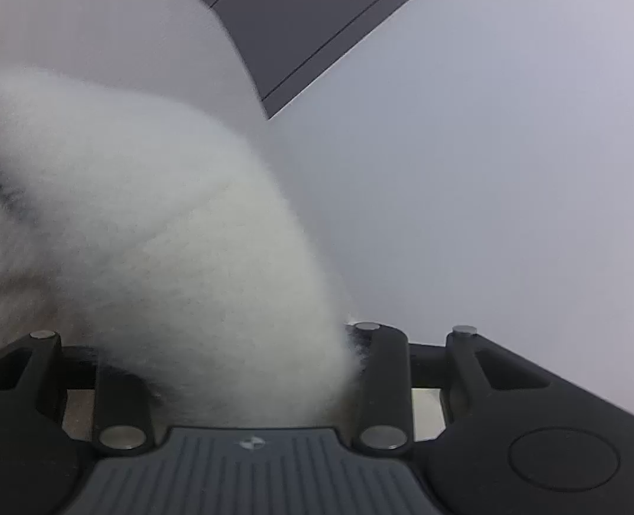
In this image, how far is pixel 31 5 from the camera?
24.9cm

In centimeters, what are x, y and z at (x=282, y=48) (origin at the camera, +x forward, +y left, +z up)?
(107.4, 8.2, 55.3)

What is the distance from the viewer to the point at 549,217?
2.375ft

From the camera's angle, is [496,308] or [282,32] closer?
[496,308]

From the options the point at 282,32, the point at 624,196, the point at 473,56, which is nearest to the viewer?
the point at 624,196

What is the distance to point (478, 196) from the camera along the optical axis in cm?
79.5

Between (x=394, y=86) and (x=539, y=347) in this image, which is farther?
(x=394, y=86)

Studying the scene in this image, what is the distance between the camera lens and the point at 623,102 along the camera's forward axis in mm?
648

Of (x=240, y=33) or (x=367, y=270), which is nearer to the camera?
(x=367, y=270)

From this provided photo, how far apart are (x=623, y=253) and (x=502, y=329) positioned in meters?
0.27

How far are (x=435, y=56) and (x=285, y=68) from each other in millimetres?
403

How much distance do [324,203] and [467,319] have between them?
0.40 meters

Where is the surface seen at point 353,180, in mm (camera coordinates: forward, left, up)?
(936, -79, 164)

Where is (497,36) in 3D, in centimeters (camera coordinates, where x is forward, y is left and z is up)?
(78.4, -39.6, 44.4)

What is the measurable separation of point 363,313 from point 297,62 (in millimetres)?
641

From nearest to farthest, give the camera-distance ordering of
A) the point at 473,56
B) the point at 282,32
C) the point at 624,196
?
the point at 624,196 → the point at 473,56 → the point at 282,32

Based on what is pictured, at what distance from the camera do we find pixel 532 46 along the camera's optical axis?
0.74 meters

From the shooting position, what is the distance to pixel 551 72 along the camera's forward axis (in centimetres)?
72.4

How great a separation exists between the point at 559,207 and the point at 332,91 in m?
0.57

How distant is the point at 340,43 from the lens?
98.3 cm

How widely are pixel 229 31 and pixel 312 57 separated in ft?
1.15

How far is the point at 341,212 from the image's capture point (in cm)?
94.1

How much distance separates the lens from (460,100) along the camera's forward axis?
32.42 inches
